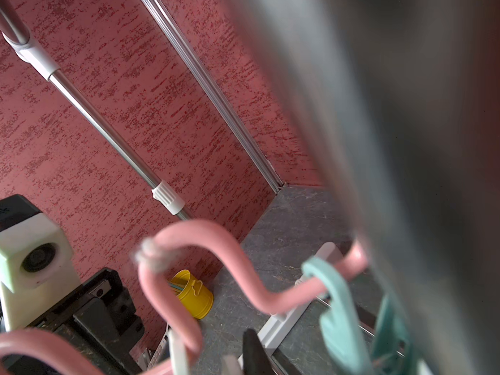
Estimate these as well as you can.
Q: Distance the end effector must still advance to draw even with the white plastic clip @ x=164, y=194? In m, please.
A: About 0.280 meters.
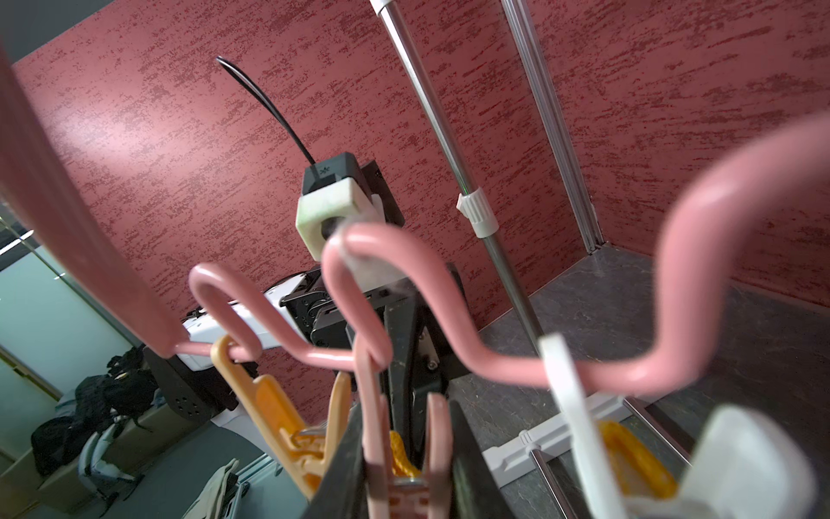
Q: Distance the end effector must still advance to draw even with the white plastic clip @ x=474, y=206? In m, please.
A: About 0.247 meters.
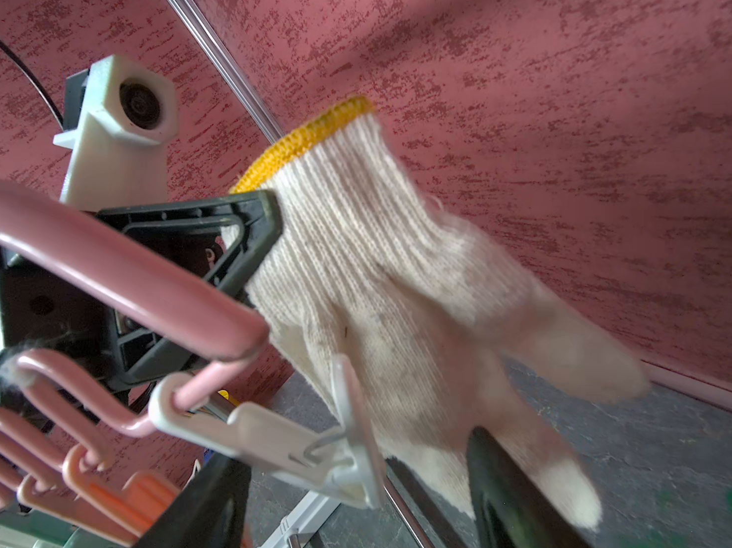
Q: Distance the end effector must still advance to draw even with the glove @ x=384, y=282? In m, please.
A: About 0.032 meters.
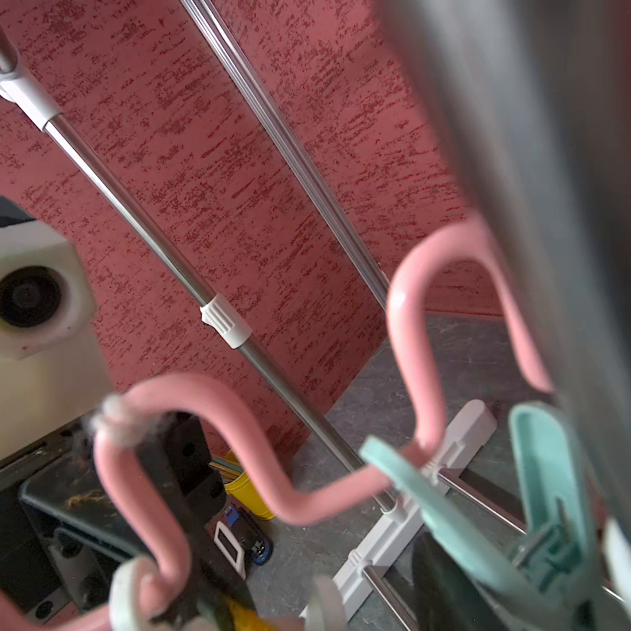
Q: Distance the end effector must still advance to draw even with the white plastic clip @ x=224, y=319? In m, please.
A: About 0.285 meters.
